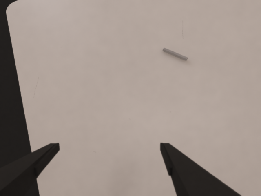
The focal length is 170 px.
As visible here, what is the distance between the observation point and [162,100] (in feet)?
0.64

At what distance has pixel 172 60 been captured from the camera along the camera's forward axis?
0.21m

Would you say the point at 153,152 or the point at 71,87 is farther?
the point at 71,87

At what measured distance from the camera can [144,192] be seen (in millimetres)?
170

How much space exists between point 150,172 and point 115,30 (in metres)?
0.18

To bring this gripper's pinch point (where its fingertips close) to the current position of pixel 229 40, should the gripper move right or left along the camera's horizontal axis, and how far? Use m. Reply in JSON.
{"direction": "right", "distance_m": 0.140}

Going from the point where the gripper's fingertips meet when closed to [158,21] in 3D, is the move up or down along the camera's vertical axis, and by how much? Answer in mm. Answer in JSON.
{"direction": "up", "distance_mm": 139}

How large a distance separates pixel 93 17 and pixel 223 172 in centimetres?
25.3

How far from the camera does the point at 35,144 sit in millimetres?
195

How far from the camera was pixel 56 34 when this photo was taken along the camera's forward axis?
238mm

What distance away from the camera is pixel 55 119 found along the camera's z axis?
0.20m

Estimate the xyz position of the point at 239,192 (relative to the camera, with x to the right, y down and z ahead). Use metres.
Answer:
(0.107, 0.092, 0.163)

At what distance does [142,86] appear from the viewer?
203 mm

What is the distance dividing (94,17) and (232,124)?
0.23 m

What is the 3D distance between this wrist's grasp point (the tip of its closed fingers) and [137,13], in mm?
195

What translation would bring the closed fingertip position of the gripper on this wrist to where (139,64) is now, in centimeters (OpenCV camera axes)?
(2.7, -7.7, 9.4)

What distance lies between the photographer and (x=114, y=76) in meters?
0.21

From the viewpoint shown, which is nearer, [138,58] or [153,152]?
[153,152]

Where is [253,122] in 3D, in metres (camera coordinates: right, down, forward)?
(0.133, 0.026, 0.180)

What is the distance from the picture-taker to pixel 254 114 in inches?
7.16

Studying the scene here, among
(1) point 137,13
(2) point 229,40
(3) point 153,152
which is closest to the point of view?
(3) point 153,152

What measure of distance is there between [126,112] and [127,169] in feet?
0.20

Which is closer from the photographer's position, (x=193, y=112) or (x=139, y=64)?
(x=193, y=112)

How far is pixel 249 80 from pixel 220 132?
0.07 meters

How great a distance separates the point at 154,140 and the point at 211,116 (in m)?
0.07

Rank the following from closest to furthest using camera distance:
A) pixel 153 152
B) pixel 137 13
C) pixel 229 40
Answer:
1. pixel 153 152
2. pixel 229 40
3. pixel 137 13

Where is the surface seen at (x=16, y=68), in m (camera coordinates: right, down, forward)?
(-0.155, -0.040, 0.228)
